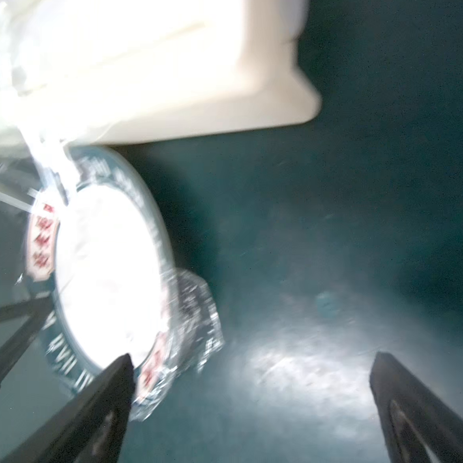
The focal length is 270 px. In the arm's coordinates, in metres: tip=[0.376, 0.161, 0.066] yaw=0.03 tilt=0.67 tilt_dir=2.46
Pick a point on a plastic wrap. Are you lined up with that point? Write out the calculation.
Plastic wrap: pixel (95, 244)
Spot straight below the gripper: (307, 320)
Gap right in the image ≈ -0.182 m
Gap up in the image ≈ 0.028 m
Image right, in the arm's axes = (cos(yaw), sin(yaw)) = (cos(0.03), sin(0.03)) = (1.000, 0.030)
Image up, in the arm's axes = (-sin(yaw), cos(yaw)) = (-0.030, 1.000)
Move = gap right · image right + gap up · image up = -0.182 · (1.000, 0.030) + 0.028 · (-0.030, 1.000) = (-0.183, 0.023) m
Goal = tip + move = (0.376, 0.161) + (-0.183, 0.023) = (0.193, 0.184) m
Length of the move = √((-0.183)² + 0.023²) = 0.184 m
Lined up (within 0.02 m)? 0.184 ≥ 0.02, so no
